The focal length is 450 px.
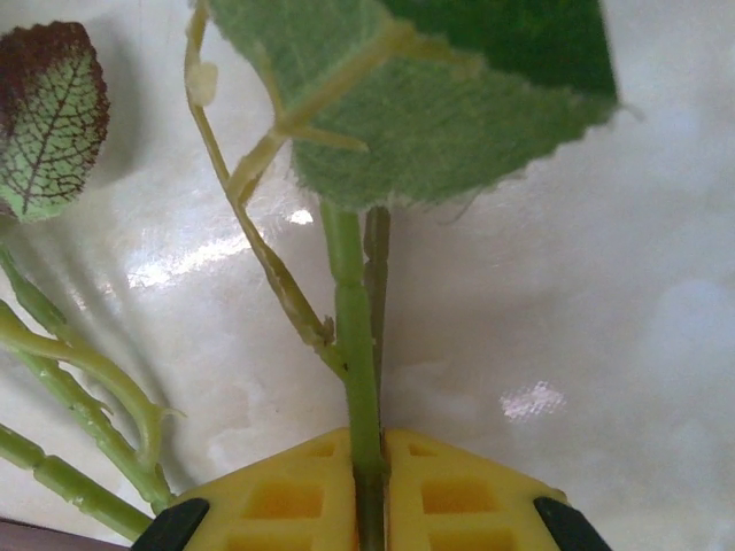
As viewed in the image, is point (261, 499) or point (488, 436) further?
point (488, 436)

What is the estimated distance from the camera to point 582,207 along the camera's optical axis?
77 millimetres

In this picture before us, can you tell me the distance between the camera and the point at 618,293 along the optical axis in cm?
8.2

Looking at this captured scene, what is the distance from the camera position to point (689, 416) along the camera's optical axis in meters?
0.090

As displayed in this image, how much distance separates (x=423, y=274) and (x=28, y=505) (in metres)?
0.109

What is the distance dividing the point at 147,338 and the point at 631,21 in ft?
0.327

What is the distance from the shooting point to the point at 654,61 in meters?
0.069

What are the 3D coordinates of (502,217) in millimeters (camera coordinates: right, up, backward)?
(23, 11, -78)

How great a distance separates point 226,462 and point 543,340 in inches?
2.84

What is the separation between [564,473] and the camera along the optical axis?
0.096 m

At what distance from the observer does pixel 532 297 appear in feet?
0.272

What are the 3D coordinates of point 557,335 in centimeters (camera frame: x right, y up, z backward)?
(3.6, -1.0, -8.5)

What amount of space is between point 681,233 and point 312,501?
3.01 inches

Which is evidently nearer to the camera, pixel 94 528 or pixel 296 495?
pixel 296 495

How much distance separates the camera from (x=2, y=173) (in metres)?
0.063

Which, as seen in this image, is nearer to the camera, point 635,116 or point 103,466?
point 635,116

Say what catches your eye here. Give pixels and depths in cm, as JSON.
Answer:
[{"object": "flower stem", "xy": [349, 311], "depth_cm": 6.9}]

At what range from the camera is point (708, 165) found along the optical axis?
0.241 feet
